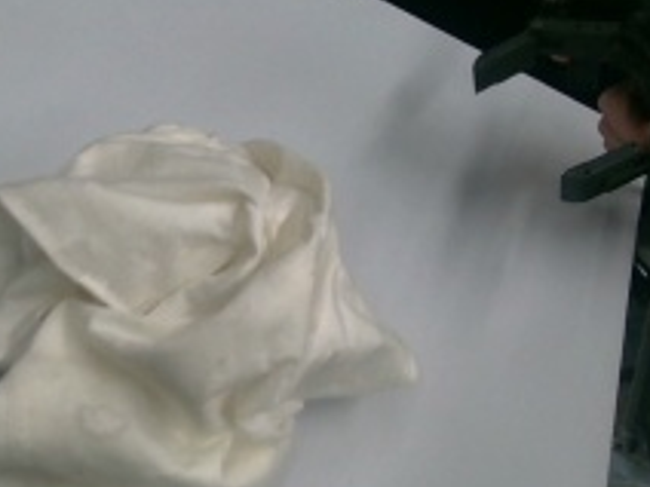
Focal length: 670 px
Along the viewing direction, how far away is the spot at (387, 108), in inches? A rough figure will do. Number only.
20
Tell me by how much the spot at (510, 418) is farther from the camera than the spot at (133, 139). Use inches. A rough figure will do. Number only.
3
Of the two, the spot at (323, 375) and the spot at (105, 78), which one is farther back?
spot at (105, 78)
Tell me the distance between the camera and the spot at (210, 182). Use inches. A rough figure will do. Number only.
11
If I drew a straight line from the spot at (105, 78) to the spot at (148, 136), how long would it be, in inches? A rough figure will do. Number only.
5
I'd like the distance from the camera to the spot at (148, 136). Use inches. A rough figure will do. Number only.
12
